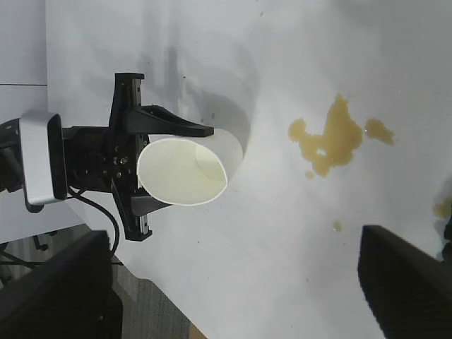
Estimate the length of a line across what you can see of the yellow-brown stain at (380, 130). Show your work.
Physical size: about 2.1 cm
Endpoints: (365, 125), (393, 135)
Size in pixels = sqrt((393 - 365)^2 + (135 - 125)^2) = 30 px
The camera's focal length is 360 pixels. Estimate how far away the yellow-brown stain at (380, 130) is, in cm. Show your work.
Distance from the camera = focal length * physical size / size in pixels = 360 * 2.1 / 30 = 25.2 cm
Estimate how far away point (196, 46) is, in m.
0.402
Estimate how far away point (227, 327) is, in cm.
42.0
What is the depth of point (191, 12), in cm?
40.1
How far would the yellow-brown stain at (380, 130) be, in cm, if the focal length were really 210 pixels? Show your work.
Distance from the camera = focal length * physical size / size in pixels = 210 * 2.1 / 30 = 14.7 cm
